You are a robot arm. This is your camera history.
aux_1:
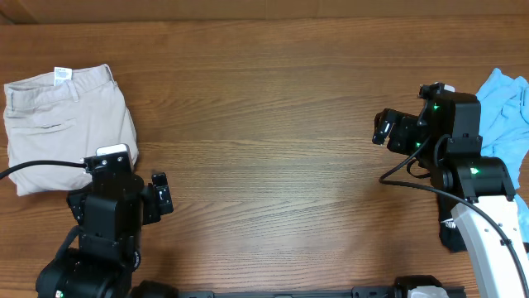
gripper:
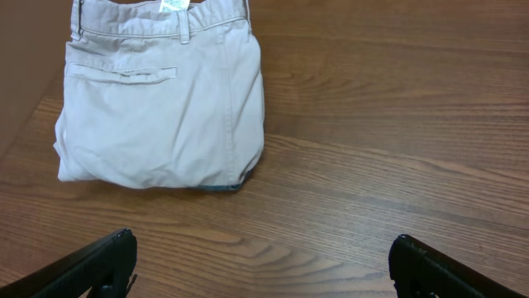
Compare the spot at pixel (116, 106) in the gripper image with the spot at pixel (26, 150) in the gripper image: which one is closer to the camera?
the spot at pixel (116, 106) in the gripper image
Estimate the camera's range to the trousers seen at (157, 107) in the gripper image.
325 millimetres
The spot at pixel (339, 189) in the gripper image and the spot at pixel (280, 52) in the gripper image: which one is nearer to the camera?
the spot at pixel (339, 189) in the gripper image
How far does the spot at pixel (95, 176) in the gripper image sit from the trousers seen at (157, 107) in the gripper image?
109 millimetres
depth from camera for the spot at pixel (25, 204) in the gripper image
426 millimetres
